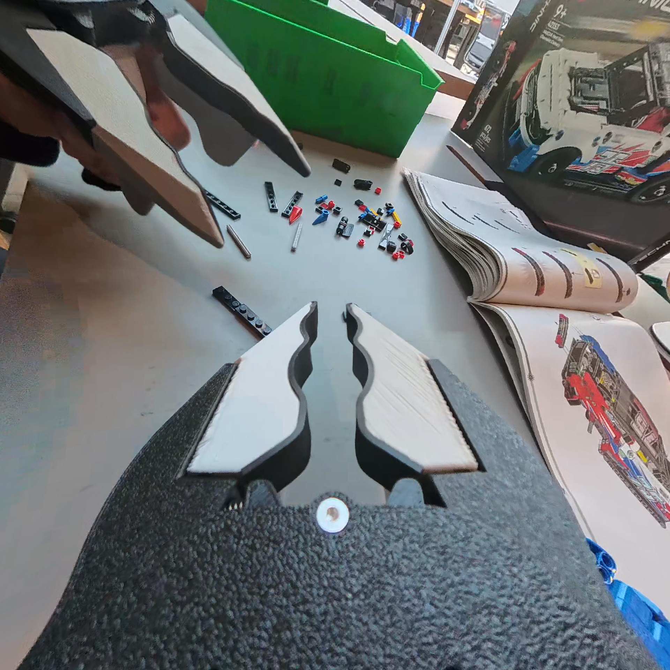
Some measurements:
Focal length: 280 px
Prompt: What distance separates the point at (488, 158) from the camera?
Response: approx. 553 millimetres

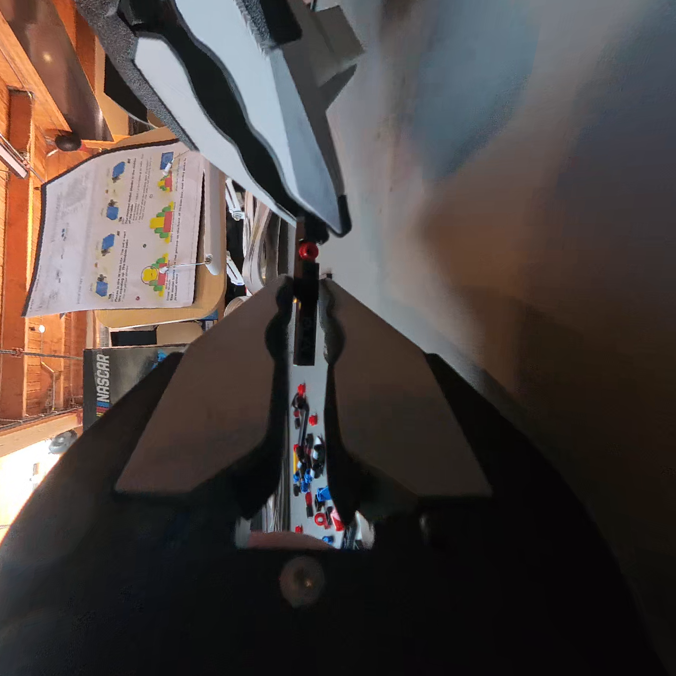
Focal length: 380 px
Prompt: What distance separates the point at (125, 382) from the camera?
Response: approx. 554 millimetres

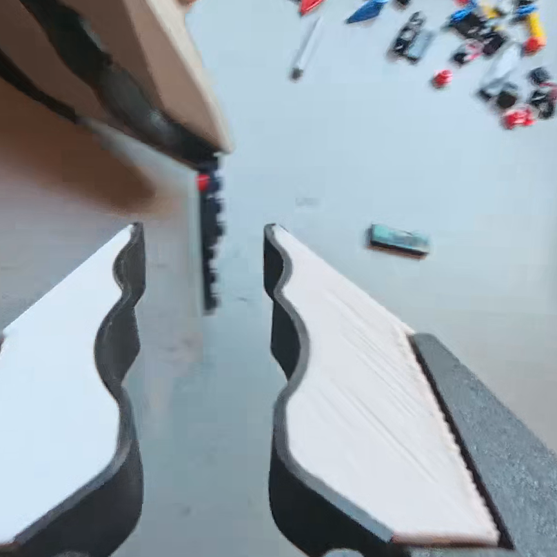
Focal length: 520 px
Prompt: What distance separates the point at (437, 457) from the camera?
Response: approx. 76 millimetres

